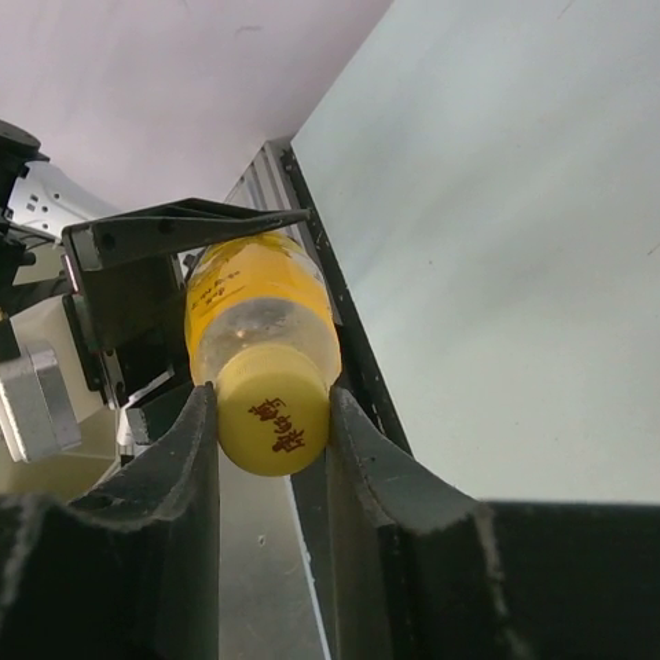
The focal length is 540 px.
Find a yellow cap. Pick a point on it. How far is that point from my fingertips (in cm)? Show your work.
Where the fingertips would meet: pixel (280, 394), depth ≈ 14.9 cm
Yellow cap: pixel (271, 391), depth ≈ 12.9 cm
Ahead = object depth - fingertip depth = 12.9 - 14.9 = -2.0 cm
Right of the fingertips ≈ -0.2 cm
Down from the fingertips ≈ -0.3 cm
Distance = √(ahead² + right² + down²) = √((-2.0)² + (-0.2)² + (-0.3)²) = 2.0 cm
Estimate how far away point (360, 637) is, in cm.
7.9
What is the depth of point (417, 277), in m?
0.514
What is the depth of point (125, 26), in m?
0.663
